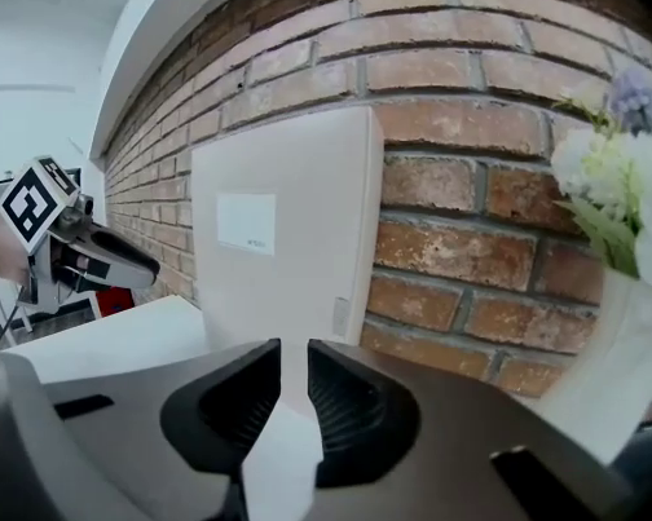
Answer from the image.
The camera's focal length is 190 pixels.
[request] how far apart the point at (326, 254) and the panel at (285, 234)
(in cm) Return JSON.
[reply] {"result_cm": 4.2}
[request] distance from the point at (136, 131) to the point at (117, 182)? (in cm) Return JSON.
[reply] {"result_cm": 52.5}
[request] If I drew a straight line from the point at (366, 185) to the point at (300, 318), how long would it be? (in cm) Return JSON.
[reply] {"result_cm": 12.9}
